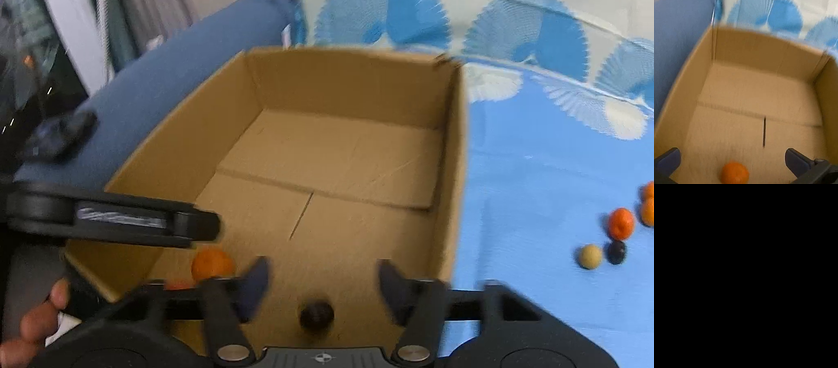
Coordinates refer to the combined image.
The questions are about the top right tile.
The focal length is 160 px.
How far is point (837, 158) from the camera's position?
236mm

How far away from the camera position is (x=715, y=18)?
52.3 cm

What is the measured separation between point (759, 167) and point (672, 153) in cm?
16.6

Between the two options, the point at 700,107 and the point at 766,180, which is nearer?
the point at 766,180

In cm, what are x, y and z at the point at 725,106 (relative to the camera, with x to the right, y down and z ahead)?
(-3.8, 2.6, 30.2)

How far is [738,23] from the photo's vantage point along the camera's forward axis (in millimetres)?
541

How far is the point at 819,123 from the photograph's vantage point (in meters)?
0.31

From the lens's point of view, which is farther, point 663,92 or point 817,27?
point 817,27

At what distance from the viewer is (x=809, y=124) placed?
0.31 m

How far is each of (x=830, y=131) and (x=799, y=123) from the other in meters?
0.07

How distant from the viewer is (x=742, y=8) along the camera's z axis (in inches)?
19.97

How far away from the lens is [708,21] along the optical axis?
43.9 cm

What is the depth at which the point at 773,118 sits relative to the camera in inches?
12.01

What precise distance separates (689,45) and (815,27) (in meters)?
0.46

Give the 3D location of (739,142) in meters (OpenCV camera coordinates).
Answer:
(-0.011, 0.085, 0.260)

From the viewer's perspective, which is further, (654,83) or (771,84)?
(771,84)

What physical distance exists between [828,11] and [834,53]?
172 mm

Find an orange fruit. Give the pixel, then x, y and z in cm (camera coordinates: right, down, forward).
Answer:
(734, 175), at (-1.3, 10.8, 19.0)
